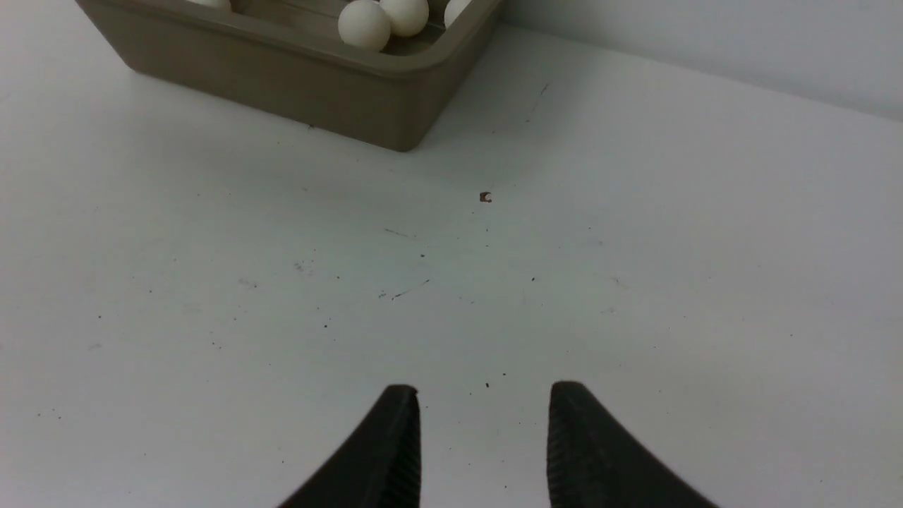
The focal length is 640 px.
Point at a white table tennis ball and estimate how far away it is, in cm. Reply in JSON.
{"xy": [365, 27], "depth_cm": 48.4}
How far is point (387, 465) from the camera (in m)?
0.086
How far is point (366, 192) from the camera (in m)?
0.417
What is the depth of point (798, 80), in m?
0.498
